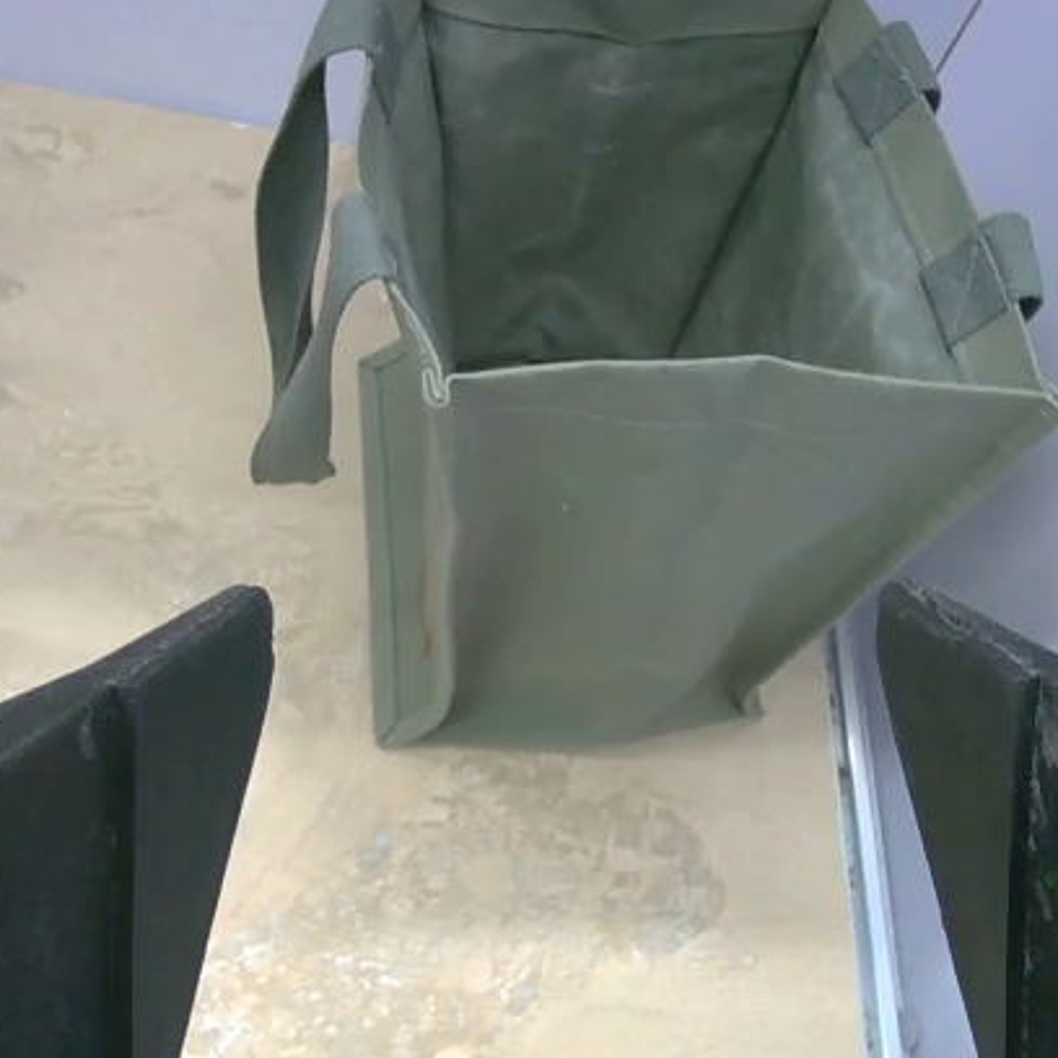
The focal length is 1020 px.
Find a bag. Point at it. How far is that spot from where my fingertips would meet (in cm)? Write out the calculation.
Where the fingertips would meet: at (572, 599), depth: about 15.0 cm
Bag: at (634, 258), depth: about 57.9 cm
Ahead = object depth - fingertip depth = 57.9 - 15.0 = 42.9 cm
Right of the fingertips: about 3.2 cm
Down from the fingertips: about -14.8 cm
Straight-line distance = sqrt(ahead^2 + right^2 + down^2) = sqrt(42.9^2 + 3.2^2 + (-14.8)^2) = 45.5 cm
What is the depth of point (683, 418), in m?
0.316
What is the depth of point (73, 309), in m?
0.618
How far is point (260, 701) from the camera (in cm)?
14.5
